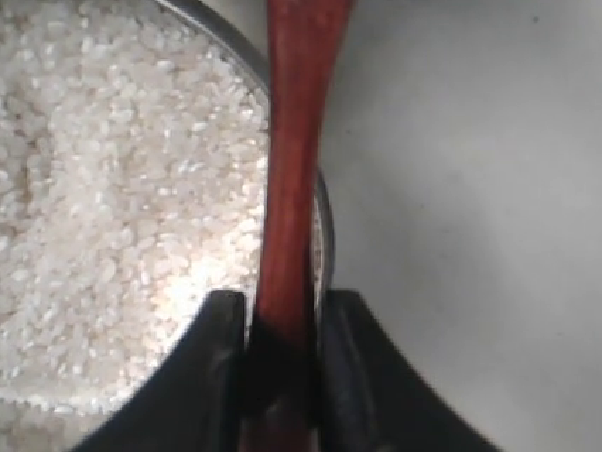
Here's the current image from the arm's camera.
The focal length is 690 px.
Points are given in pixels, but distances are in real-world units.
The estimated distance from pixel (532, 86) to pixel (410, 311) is 85 millimeters.
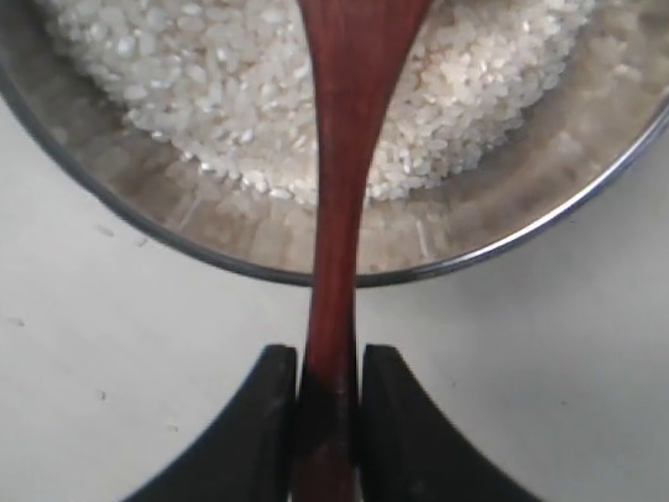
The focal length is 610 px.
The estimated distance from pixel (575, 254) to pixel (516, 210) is 92 millimeters.
